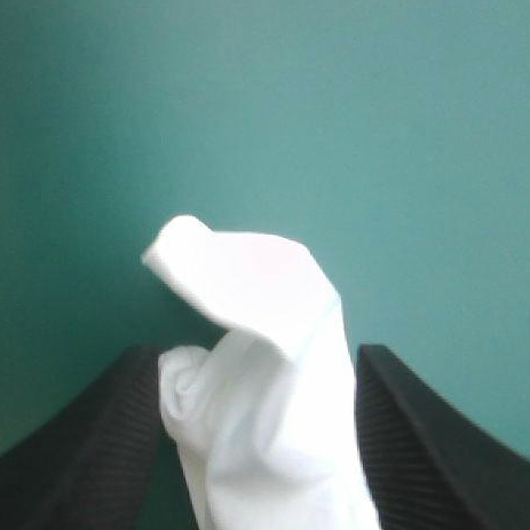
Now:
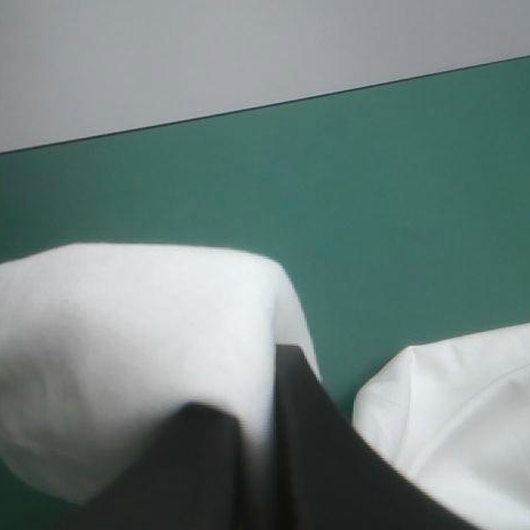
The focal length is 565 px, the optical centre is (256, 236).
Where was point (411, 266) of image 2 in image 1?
out of view
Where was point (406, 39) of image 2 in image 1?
out of view
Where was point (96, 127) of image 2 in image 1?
out of view
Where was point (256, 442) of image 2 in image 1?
moved
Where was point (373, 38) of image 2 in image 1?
out of view
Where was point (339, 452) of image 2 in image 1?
on the gripper
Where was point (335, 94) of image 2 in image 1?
out of view
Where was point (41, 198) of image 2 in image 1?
out of view
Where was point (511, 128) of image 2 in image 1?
out of view
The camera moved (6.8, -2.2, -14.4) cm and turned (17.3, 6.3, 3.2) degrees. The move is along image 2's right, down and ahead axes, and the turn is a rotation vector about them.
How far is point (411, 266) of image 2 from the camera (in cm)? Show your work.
Same point in image 1: out of view, so can't triangulate
Depth ~ 41.6 cm
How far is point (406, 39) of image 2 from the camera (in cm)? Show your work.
Same point in image 1: out of view, so can't triangulate
Depth ~ 52.4 cm
